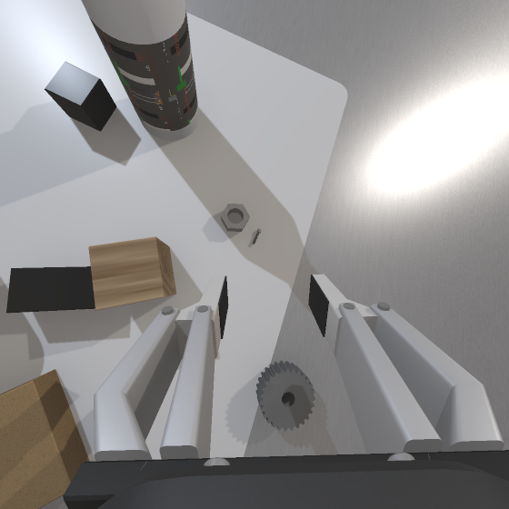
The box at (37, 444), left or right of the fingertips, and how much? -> left 0.170 metres
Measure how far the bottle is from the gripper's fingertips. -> 0.176 metres
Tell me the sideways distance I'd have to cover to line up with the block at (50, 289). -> left 0.173 metres
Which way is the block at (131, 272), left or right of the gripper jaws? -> left
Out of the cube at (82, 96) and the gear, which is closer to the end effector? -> the gear
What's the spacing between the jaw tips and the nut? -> 0.116 metres
